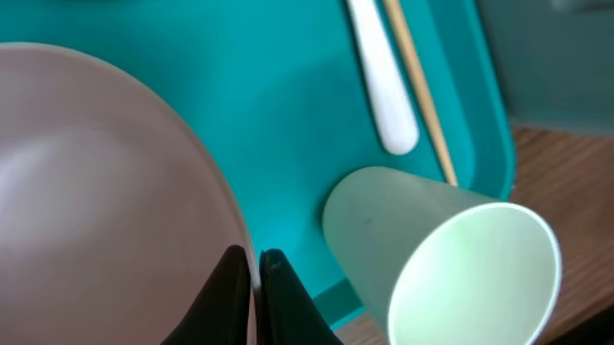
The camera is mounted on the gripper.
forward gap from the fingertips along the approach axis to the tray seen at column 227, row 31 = 12.6cm
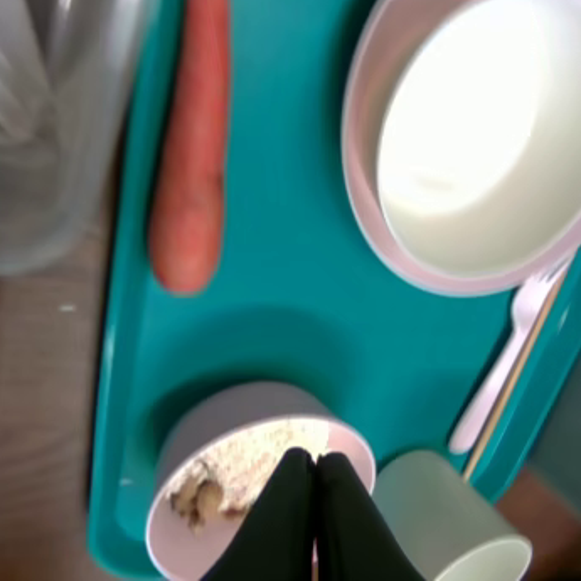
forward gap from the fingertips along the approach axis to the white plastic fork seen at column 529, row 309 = 22.9cm
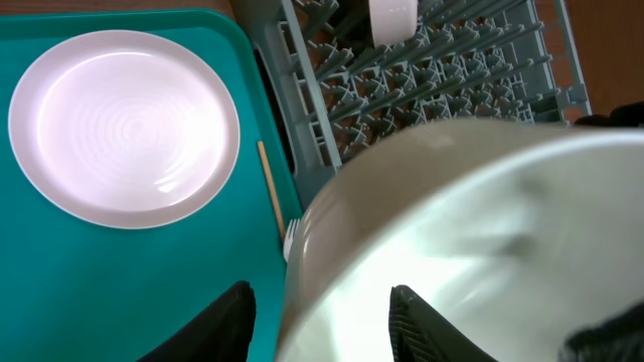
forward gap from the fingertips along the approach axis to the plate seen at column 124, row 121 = 23.4cm
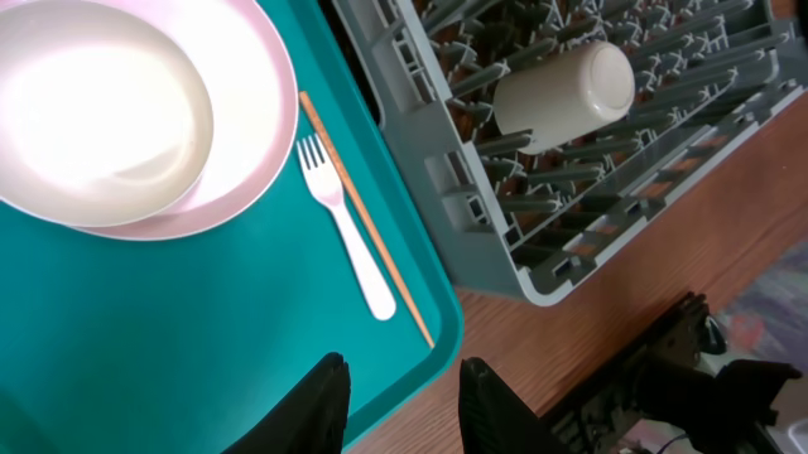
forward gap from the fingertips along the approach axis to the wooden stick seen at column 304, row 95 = 24.9cm
